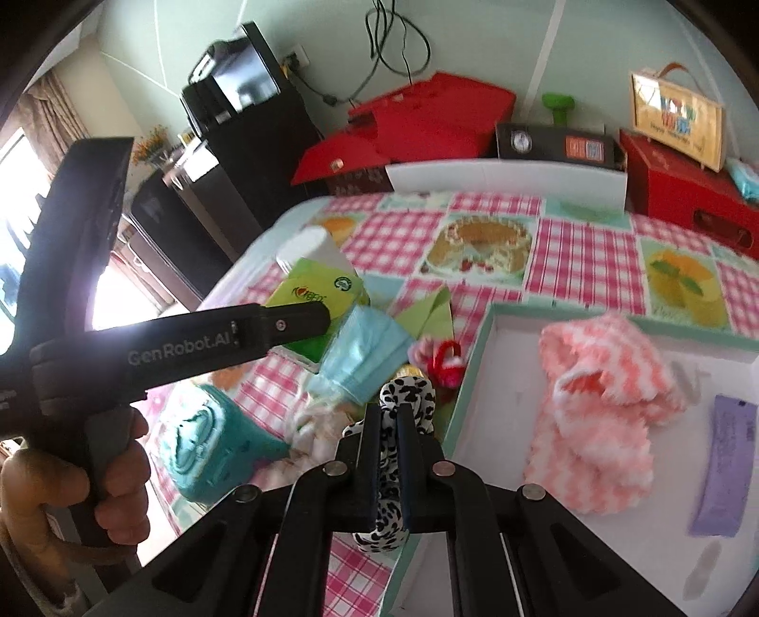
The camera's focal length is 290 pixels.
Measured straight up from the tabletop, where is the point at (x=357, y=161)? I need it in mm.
34 mm
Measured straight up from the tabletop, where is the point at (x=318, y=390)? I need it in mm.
33 mm
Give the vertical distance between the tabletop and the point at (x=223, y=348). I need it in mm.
157 mm
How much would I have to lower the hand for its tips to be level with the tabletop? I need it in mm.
81 mm
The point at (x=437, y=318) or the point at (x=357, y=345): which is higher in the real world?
The point at (x=357, y=345)
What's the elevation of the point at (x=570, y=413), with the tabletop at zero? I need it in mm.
44 mm
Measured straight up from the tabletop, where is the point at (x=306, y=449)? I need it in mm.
46 mm
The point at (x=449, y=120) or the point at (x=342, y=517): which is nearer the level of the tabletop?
The point at (x=449, y=120)
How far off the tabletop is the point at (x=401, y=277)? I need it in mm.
0 mm
